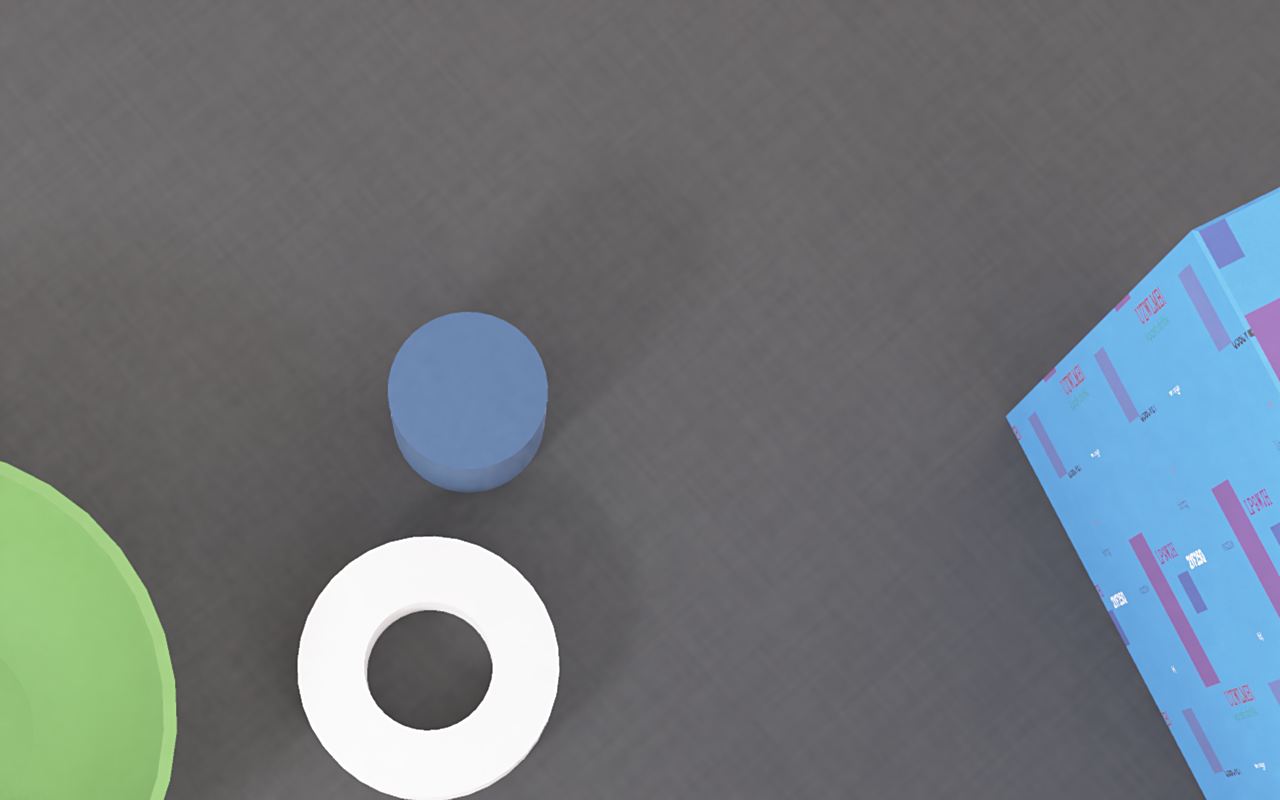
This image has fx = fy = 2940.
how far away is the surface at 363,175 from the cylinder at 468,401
82 mm
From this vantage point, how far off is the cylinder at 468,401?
719 mm
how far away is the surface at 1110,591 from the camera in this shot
745 mm
